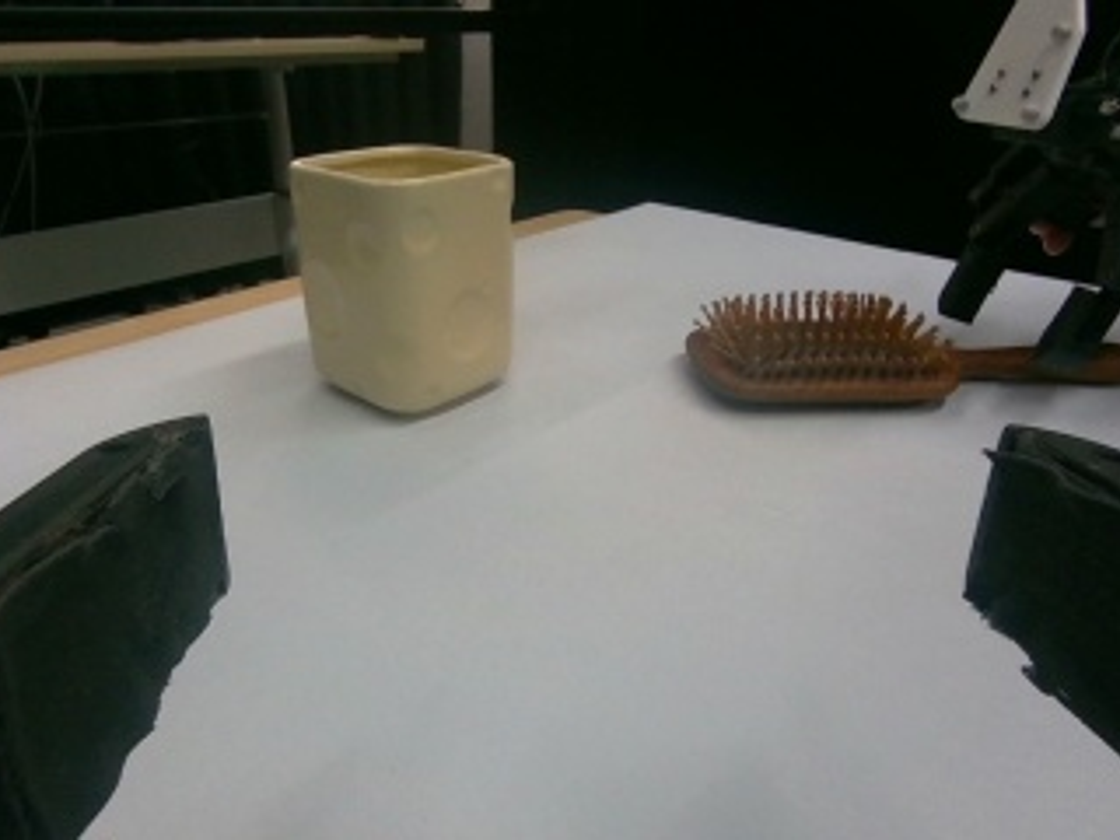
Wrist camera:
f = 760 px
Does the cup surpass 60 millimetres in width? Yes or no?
yes

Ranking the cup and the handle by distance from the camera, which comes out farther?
the handle

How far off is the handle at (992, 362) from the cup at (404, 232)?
around 310 millimetres

